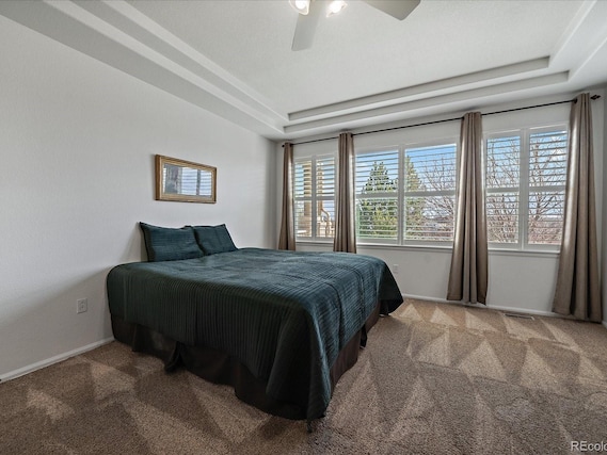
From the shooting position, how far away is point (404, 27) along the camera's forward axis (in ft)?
7.48

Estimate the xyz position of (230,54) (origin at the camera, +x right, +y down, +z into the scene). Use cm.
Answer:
(-71, -169, 264)

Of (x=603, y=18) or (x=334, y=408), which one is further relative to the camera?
(x=603, y=18)

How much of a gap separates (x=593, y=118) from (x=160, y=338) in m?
4.81

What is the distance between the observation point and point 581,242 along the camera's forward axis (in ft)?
9.70

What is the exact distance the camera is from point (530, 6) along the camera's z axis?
2.06m

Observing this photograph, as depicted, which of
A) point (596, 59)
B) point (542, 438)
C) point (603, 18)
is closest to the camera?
point (542, 438)

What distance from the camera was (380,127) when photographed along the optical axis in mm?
4090

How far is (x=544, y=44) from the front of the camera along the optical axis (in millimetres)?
2509

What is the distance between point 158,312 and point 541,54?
4161 mm

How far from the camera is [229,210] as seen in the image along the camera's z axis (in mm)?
3980

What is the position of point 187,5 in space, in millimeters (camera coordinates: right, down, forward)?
(-871, -1656, 2012)

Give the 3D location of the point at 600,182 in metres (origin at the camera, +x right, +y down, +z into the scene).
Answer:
(3.19, -0.48, 2.98)

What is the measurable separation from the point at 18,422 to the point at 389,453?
1.97 m

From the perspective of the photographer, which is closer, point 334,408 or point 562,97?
point 334,408

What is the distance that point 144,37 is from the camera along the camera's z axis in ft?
7.35

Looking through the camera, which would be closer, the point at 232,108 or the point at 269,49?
the point at 269,49

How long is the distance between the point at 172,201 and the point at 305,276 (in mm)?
2028

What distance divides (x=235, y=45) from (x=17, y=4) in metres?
1.47

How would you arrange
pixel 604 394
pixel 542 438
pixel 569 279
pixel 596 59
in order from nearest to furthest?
pixel 542 438
pixel 604 394
pixel 596 59
pixel 569 279

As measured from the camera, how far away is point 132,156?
2.70 m

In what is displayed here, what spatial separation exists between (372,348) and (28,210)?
2916mm

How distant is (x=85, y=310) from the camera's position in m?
2.30
